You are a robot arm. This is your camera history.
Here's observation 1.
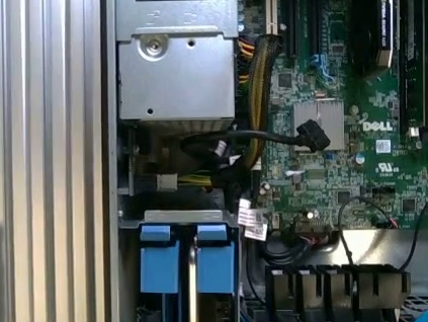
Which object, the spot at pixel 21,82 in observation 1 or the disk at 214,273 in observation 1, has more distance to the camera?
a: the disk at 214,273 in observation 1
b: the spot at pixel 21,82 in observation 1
b
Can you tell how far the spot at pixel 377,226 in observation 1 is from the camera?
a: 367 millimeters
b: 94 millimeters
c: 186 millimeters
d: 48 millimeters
a
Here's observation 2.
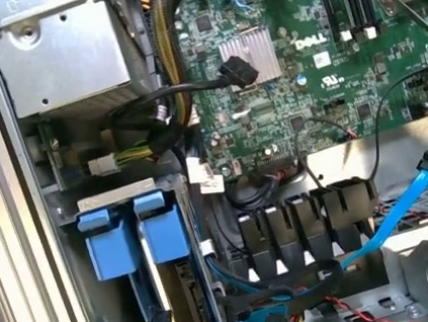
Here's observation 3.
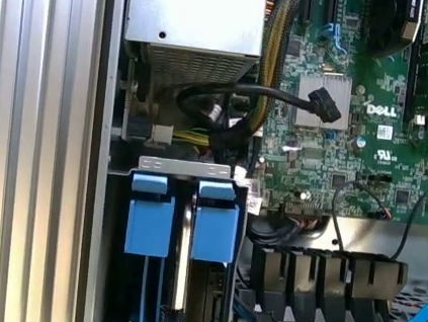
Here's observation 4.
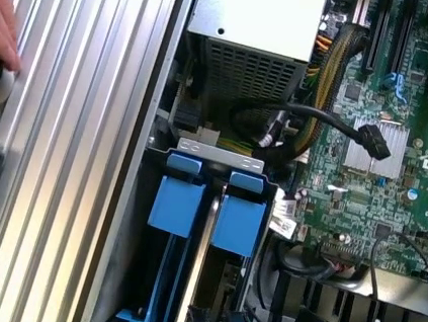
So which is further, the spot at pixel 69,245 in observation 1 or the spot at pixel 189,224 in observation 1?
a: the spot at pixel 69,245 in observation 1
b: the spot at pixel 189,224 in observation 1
a
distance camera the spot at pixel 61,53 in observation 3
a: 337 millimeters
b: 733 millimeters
a
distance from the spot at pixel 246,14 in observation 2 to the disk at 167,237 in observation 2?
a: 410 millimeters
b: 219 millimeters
b
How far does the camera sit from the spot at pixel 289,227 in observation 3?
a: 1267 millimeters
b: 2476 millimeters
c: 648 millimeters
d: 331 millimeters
d
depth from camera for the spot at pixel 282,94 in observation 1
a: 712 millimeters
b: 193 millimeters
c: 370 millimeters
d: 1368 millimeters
c
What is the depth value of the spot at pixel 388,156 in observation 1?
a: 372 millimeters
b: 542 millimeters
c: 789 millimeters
a
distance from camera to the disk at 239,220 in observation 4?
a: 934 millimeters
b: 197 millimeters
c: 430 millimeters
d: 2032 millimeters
b
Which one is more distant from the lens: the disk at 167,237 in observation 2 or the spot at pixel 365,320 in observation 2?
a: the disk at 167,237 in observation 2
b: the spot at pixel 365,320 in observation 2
b
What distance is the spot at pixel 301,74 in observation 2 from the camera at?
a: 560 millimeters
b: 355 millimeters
b
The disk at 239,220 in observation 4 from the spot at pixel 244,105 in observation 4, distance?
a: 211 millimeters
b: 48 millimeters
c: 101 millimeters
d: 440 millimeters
c
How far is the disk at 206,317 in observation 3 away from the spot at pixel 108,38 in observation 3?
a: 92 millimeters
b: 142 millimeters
b
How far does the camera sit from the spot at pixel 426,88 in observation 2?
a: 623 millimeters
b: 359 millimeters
b
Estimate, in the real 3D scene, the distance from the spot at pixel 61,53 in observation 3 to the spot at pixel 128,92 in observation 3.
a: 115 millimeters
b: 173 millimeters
b
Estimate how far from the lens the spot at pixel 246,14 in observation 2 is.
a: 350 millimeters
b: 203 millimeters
a
